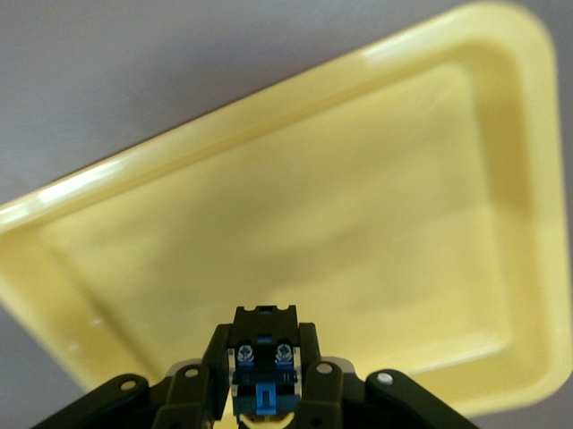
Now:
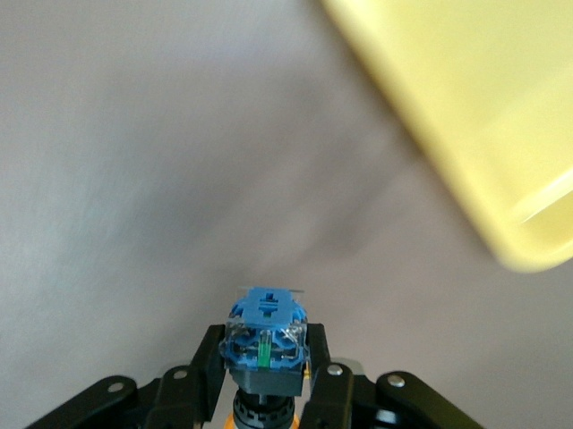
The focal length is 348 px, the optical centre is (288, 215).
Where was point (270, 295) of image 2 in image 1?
moved
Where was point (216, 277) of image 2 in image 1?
out of view
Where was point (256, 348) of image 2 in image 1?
moved
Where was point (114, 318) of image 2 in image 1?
out of view
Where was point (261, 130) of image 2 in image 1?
out of view
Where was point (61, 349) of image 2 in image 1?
out of view
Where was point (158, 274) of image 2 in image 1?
out of view
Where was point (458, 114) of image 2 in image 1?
[125, 346]
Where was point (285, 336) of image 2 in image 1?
moved
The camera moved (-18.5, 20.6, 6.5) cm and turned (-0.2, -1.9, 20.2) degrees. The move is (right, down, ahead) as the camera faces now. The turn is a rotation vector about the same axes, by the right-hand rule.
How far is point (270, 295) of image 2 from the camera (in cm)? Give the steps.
Match in image 1: it moved, so can't triangulate
Depth by eye ≈ 15.9 cm
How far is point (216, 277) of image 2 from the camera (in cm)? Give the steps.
Match in image 1: out of view, so can't triangulate
Depth by eye ≈ 25.7 cm
